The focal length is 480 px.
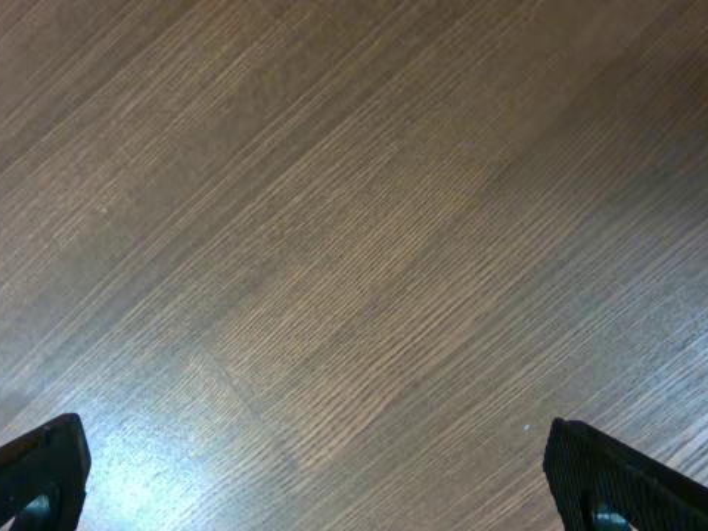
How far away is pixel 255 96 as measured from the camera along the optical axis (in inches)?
11.39

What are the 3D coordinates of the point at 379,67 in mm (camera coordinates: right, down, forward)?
(15, -118, 285)

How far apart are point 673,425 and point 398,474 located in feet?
0.491

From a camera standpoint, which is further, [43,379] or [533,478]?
[43,379]

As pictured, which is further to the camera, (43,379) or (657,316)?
(43,379)

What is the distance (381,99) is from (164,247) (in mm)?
159

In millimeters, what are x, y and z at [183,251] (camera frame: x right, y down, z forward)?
(-105, -9, 288)

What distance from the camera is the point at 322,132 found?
11.23 inches

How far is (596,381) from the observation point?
0.268 m

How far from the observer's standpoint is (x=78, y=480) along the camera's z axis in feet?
0.289

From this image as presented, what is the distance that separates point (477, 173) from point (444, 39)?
3.24 inches

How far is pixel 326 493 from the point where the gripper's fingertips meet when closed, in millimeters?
206

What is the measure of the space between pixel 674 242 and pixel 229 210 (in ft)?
0.827

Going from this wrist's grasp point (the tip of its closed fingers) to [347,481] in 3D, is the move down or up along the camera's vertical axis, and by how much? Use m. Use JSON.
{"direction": "down", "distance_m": 0.090}

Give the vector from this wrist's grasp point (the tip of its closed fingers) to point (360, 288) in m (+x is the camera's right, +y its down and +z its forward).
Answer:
(0.009, -0.021, 0.185)

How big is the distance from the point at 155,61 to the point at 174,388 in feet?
0.674

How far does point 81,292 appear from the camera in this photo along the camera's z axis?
0.292 m

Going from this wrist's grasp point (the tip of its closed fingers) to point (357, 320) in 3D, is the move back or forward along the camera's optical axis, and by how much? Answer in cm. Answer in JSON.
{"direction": "forward", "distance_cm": 18.4}

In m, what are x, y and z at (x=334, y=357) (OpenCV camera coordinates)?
(-0.012, 0.054, 0.279)

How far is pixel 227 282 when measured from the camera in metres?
0.285

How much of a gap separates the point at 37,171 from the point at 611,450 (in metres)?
0.342

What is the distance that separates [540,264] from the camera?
0.273 metres

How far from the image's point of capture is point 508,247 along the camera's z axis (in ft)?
0.901

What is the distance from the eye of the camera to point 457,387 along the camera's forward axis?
0.897 ft
